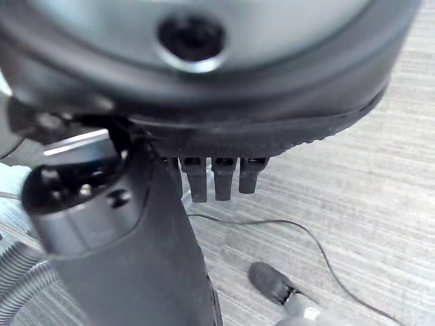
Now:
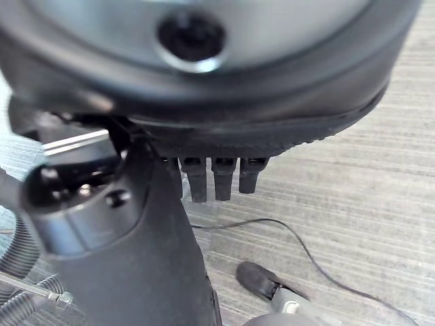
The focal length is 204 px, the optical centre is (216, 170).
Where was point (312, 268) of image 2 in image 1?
[329, 278]
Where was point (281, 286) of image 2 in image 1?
[295, 291]
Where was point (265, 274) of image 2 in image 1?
[278, 277]
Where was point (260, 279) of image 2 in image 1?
[273, 281]
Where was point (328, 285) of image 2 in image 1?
[344, 297]
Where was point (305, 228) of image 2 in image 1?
[326, 236]
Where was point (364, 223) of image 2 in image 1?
[391, 239]
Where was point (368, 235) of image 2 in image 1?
[394, 252]
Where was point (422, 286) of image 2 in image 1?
out of view
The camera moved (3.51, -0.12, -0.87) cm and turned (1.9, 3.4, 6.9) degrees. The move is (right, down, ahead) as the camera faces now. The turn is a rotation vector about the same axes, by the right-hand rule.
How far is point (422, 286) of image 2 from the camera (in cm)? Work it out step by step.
Match in image 1: out of view, so can't triangulate
Depth by eye ≈ 46.1 cm
